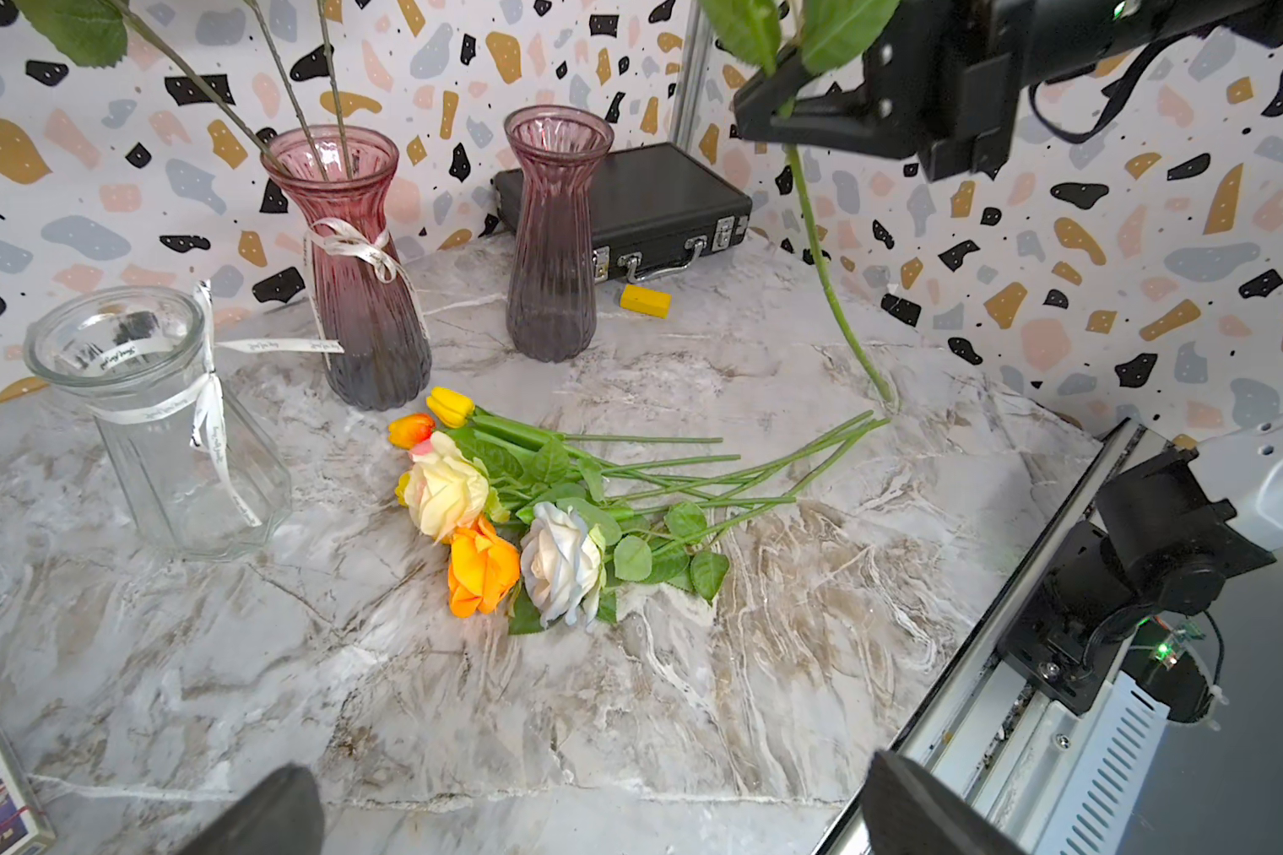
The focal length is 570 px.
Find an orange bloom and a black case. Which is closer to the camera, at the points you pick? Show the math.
Orange bloom: at (481, 579), depth ≈ 42.7 cm
Black case: at (662, 206), depth ≈ 73.5 cm
Comparison: 42.7 < 73.5
Answer: orange bloom
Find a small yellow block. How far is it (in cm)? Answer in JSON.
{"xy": [644, 301], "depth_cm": 69.1}
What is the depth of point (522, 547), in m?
0.443
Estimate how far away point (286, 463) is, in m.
0.511
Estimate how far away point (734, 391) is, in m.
0.635
